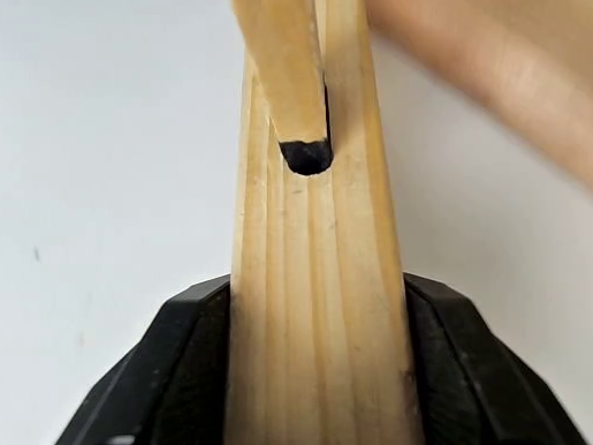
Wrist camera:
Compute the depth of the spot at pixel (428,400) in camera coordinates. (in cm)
Roughly 6.2 cm.
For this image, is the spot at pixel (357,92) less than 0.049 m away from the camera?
No
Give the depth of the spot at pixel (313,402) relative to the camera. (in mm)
67 mm, roughly.
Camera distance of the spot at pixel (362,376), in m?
It's about 0.067 m away.
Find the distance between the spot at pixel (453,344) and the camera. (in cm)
5.8 cm or so.
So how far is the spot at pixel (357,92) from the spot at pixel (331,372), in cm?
7.4 cm
